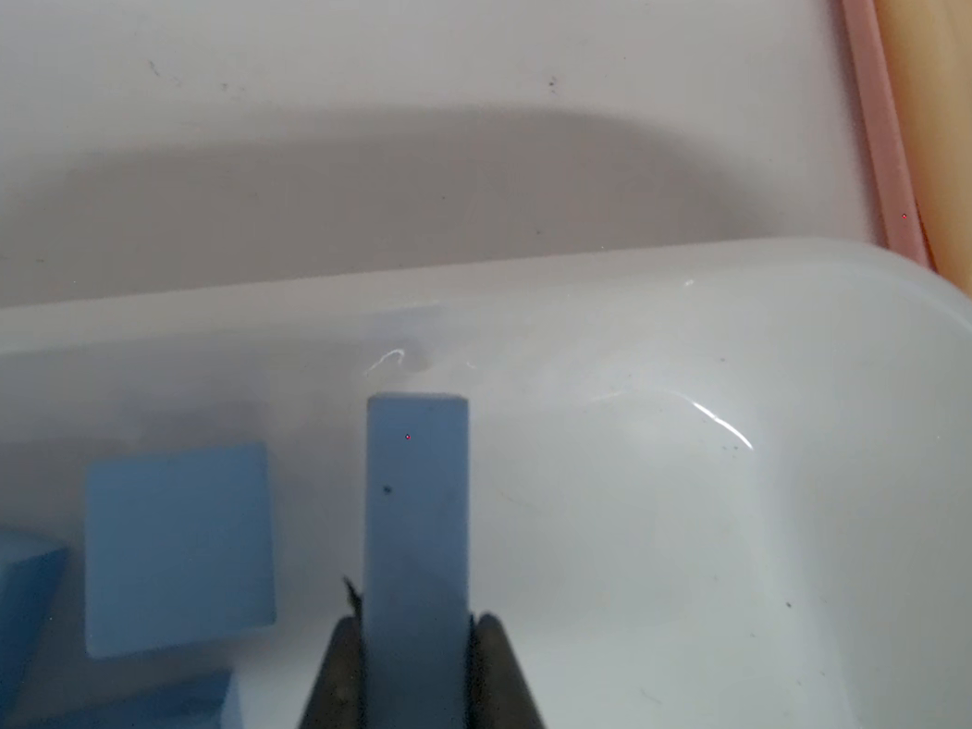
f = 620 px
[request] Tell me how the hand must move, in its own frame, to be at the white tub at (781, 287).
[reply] right 0.067m, up 0.038m, forward 0.039m
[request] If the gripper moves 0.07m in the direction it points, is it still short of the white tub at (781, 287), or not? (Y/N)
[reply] N
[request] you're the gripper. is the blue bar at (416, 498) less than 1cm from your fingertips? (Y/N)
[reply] N
